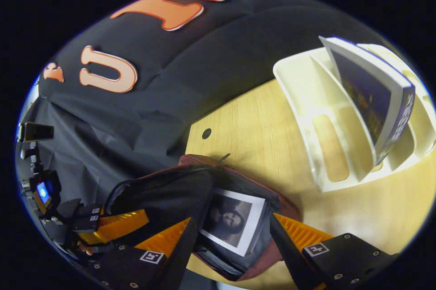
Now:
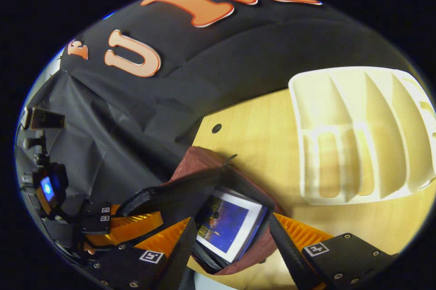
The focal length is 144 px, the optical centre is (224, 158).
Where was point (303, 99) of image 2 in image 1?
[290, 85]
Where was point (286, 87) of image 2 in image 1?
[269, 78]
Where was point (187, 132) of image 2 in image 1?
[177, 143]
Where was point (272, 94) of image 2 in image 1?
[256, 89]
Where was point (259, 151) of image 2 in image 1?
[256, 148]
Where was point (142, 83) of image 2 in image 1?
[122, 99]
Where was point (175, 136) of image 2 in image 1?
[166, 149]
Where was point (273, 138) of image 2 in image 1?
[268, 132]
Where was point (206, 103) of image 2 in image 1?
[191, 110]
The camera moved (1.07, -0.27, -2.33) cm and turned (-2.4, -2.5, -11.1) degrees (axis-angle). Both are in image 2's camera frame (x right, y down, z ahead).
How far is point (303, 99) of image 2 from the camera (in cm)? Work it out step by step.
In image 1: (290, 85)
Lens distortion: too large to triangulate
Estimated depth ≈ 23.8 cm
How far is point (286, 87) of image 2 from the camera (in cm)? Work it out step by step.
In image 1: (269, 78)
Lens distortion: too large to triangulate
Estimated depth ≈ 41.5 cm
